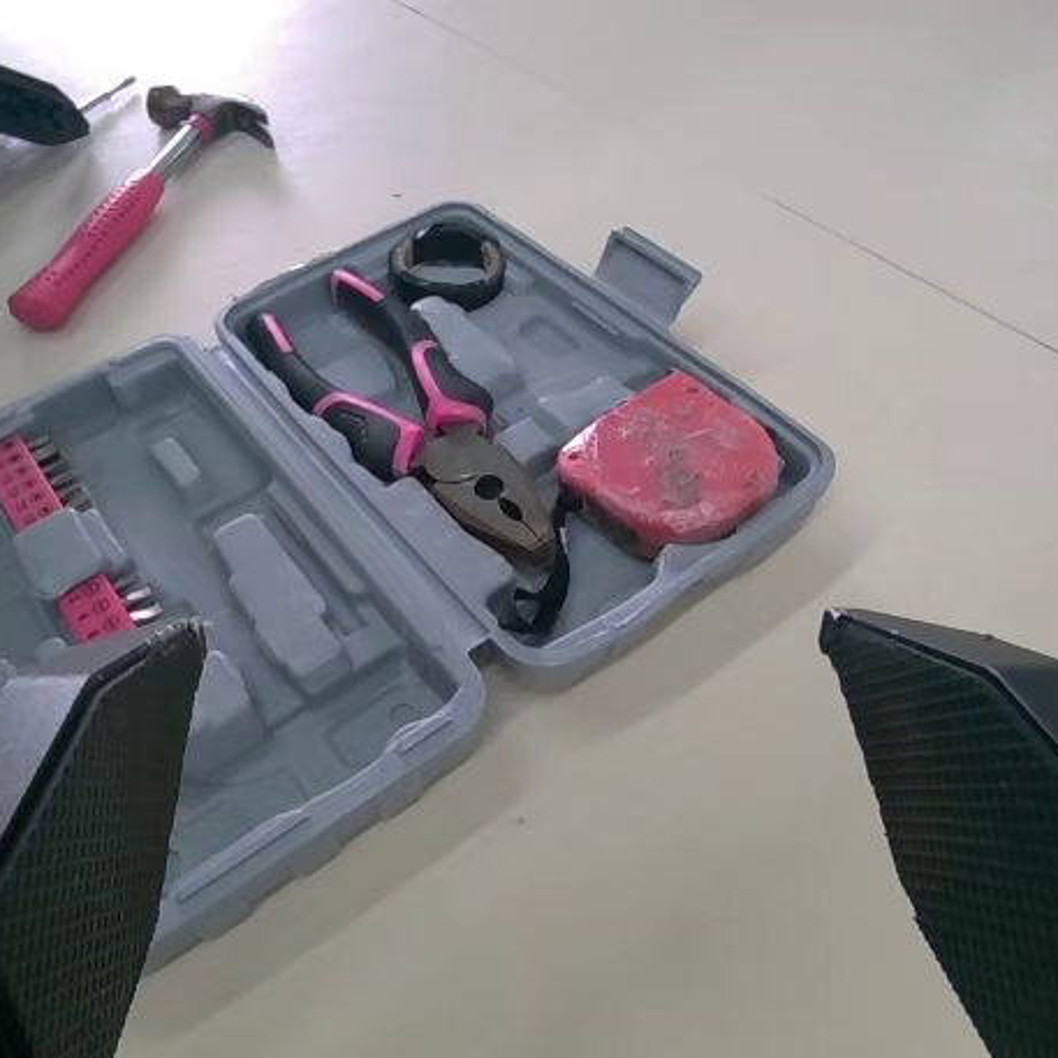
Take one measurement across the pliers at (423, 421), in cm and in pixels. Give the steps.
True size ≈ 4.6 cm
Edges: (372, 473), (467, 378)
Size in pixels = √((467 - 372)² + (473 - 378)²) = 134 px
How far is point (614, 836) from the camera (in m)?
0.226
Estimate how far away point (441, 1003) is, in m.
0.205
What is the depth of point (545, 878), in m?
0.221
